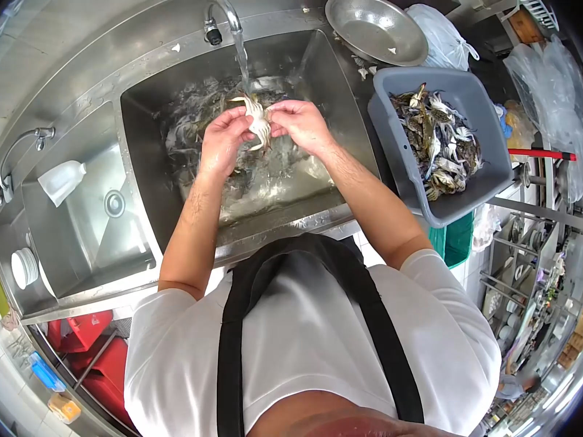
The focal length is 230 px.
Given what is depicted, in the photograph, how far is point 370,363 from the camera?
152mm

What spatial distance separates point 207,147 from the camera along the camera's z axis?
350 mm

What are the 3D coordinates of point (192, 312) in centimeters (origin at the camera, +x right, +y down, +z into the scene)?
(-12.2, 11.8, 24.3)

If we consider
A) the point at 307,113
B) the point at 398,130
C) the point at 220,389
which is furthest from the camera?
the point at 398,130

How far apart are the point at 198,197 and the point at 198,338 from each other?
0.240 meters

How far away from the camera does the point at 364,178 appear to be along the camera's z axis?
354 mm

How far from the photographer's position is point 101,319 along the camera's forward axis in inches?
43.82

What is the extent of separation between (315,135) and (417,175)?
229mm

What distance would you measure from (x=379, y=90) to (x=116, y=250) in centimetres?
106.1

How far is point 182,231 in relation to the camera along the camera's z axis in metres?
0.353

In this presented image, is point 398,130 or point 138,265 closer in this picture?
point 398,130

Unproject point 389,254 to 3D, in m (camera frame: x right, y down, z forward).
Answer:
(0.169, 0.061, 0.358)

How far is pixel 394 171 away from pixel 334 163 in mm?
246

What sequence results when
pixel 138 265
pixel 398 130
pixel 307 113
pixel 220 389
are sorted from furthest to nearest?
1. pixel 138 265
2. pixel 398 130
3. pixel 307 113
4. pixel 220 389

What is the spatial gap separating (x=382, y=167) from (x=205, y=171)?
436mm

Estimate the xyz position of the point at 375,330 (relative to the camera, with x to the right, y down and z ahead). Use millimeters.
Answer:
(82, 106, 185)

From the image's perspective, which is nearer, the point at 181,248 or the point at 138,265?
the point at 181,248

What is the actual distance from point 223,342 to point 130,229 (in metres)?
0.801

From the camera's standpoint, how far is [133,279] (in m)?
0.498

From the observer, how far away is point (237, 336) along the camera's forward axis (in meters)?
0.195

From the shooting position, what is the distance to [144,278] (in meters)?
0.499

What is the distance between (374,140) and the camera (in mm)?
534

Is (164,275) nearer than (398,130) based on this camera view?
Yes
